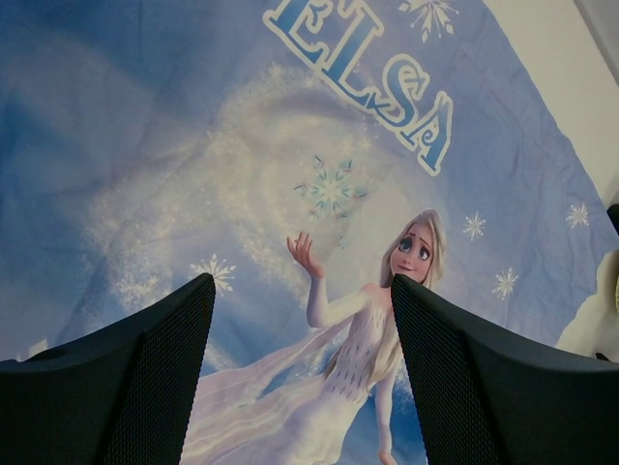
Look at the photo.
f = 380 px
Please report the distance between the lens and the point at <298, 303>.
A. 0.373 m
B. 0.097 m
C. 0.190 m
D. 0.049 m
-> A.
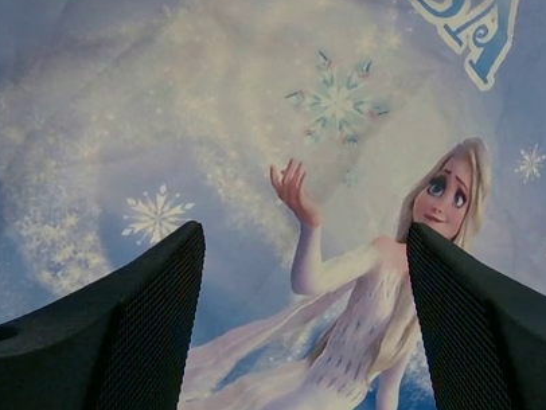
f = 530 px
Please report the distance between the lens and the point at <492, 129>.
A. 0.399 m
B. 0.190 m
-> A.
